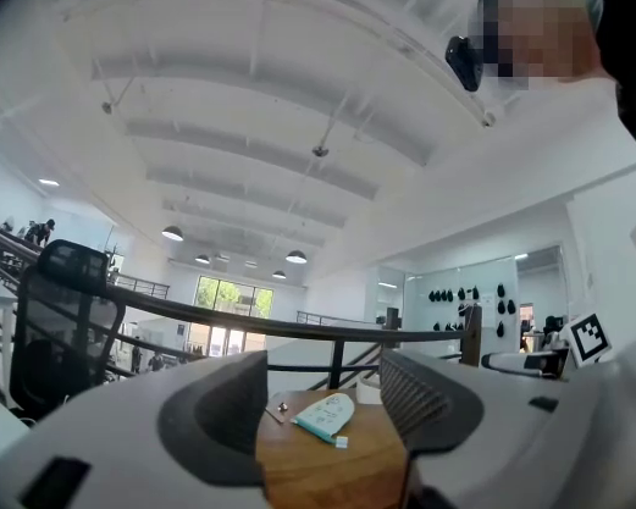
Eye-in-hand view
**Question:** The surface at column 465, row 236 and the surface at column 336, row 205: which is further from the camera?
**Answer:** surface at column 336, row 205

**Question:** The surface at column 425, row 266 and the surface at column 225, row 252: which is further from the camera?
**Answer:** surface at column 225, row 252

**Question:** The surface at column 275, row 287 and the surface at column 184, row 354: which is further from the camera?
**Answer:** surface at column 275, row 287

